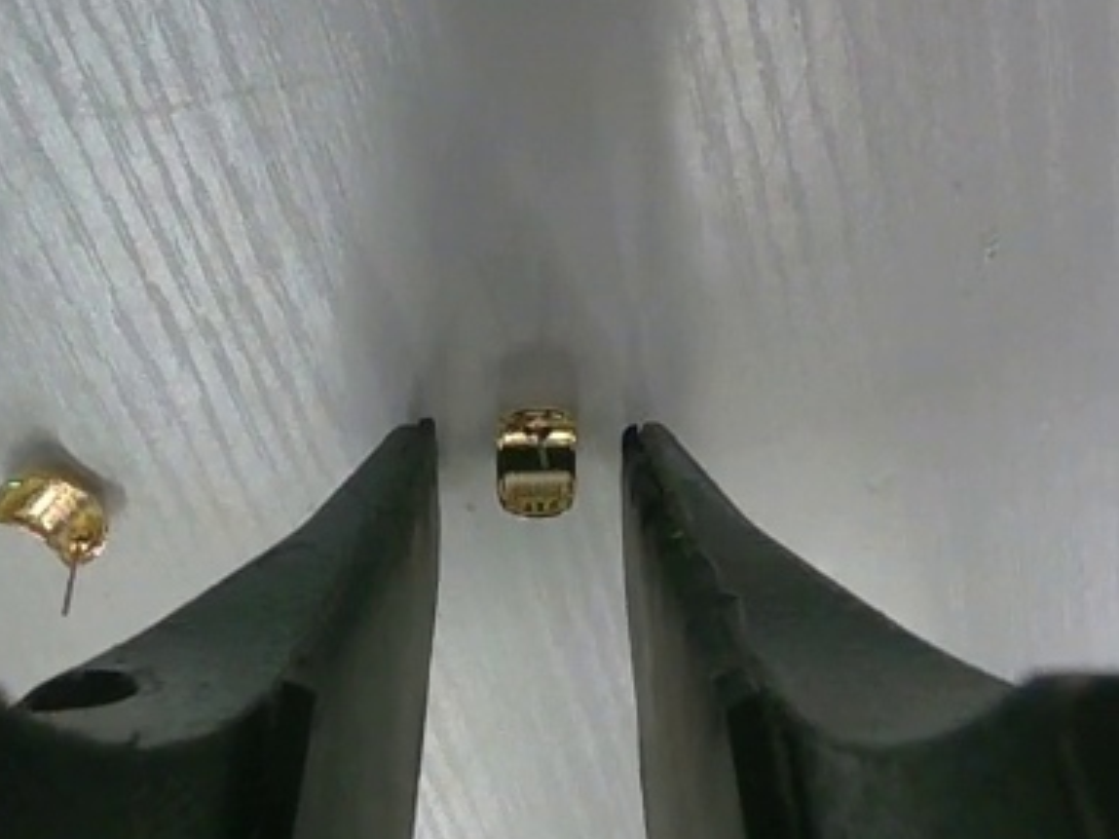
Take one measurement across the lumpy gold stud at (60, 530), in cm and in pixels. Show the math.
Physical span ~ 1.3 cm
Endpoints: (15, 477), (87, 562)
Span in the image = sqrt((87 - 15)**2 + (562 - 477)**2) = 111 px
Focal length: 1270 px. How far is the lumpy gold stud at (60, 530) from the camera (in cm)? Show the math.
Depth = focal length * physical span / span in the image = 1270 * 1.3 / 111 = 14.9 cm
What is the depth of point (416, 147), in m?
0.136
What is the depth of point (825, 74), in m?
0.134
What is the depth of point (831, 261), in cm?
14.3
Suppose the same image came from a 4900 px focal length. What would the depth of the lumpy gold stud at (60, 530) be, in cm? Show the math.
Depth = focal length * physical span / span in the image = 4900 * 1.3 / 111 = 57.4 cm
